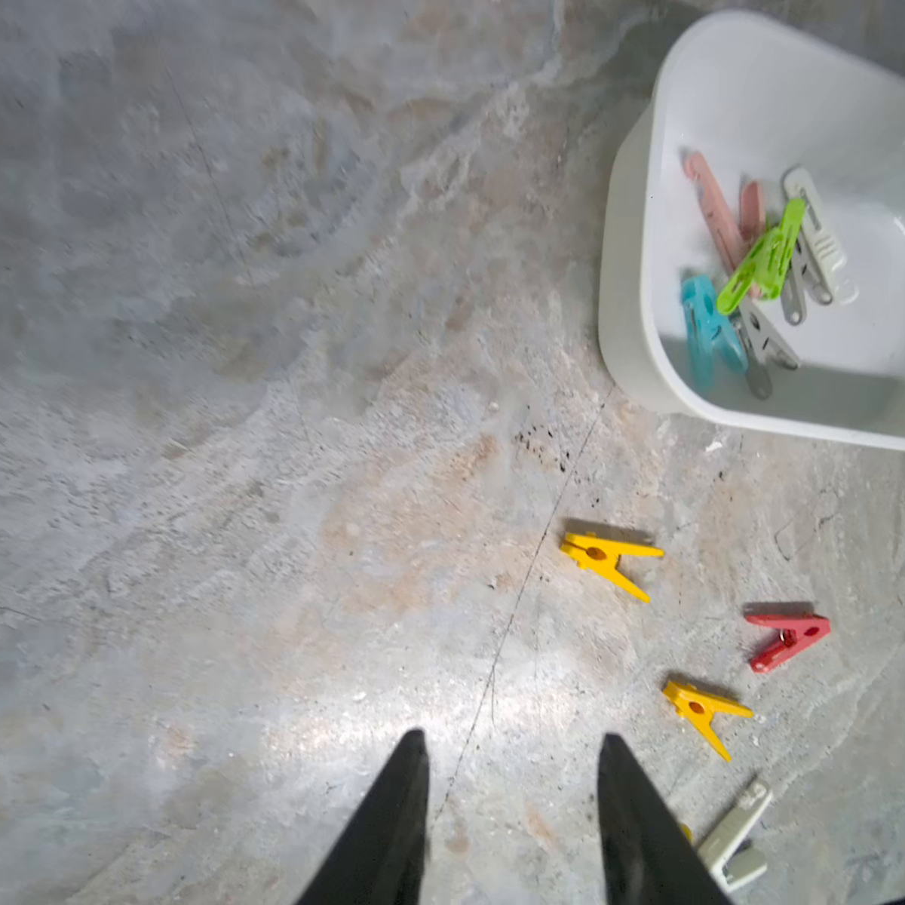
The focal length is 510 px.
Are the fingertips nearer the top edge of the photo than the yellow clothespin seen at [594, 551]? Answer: No
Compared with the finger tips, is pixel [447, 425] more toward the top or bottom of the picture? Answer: Top
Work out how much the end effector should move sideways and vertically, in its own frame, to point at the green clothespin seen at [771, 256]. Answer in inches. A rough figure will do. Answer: Right by 6 inches, then up by 2 inches
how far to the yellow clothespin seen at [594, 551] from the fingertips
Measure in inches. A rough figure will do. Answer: 7 inches
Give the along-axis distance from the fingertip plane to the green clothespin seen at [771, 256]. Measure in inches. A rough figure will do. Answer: 9 inches
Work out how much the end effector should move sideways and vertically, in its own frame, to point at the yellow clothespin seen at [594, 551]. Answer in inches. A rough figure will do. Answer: Right by 2 inches, then down by 3 inches
